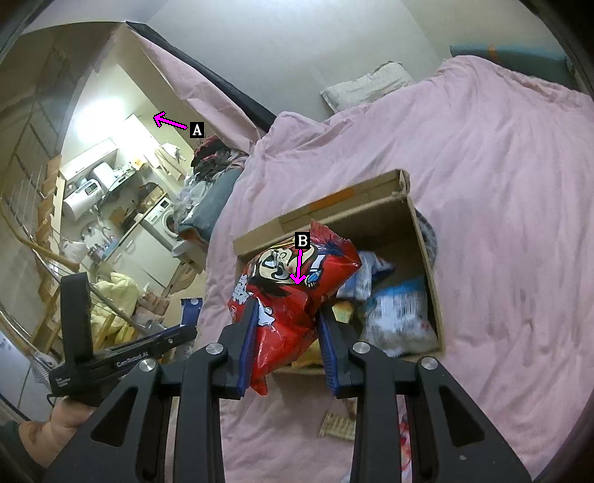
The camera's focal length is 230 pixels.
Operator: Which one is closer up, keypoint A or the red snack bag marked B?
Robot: red snack bag marked B
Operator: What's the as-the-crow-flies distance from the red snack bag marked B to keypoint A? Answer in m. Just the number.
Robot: 3.548
